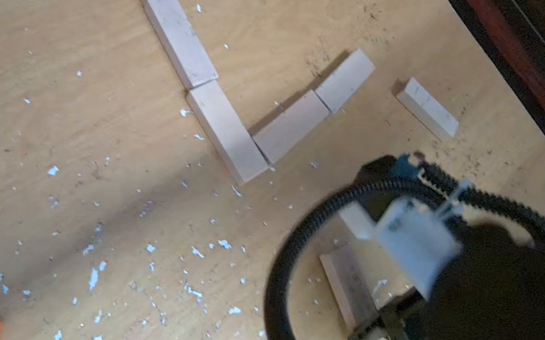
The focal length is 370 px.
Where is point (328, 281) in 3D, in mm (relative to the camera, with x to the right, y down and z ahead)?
(46, 93, 341)

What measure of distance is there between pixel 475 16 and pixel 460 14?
0.024 meters

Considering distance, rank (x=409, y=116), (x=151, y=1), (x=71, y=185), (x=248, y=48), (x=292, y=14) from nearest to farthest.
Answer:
1. (x=71, y=185)
2. (x=151, y=1)
3. (x=248, y=48)
4. (x=292, y=14)
5. (x=409, y=116)

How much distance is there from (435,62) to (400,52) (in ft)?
0.178

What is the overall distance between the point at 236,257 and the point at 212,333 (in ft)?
0.191

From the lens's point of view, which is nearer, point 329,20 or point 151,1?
point 151,1

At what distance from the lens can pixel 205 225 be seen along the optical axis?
0.300m

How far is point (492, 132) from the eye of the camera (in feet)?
1.716

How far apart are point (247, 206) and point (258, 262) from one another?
46 millimetres

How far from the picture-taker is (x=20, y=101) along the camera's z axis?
256 millimetres

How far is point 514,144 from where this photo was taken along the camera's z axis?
536 millimetres

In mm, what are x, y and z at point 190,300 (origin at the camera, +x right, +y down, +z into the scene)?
(-64, 94, 274)

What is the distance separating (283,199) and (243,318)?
0.345 ft

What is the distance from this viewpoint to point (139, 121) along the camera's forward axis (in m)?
0.299

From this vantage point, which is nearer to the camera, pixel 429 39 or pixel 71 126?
pixel 71 126

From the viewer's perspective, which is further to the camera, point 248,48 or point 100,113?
point 248,48

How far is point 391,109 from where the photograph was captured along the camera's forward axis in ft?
1.477

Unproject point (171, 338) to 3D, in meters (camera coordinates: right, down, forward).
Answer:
(-0.075, 0.116, 0.259)

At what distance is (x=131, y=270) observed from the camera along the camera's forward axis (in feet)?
0.851

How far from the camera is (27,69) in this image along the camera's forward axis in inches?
10.46

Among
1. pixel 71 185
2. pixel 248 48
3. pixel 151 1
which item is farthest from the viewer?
pixel 248 48

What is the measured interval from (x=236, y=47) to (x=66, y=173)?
20.3cm

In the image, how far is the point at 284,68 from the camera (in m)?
0.395
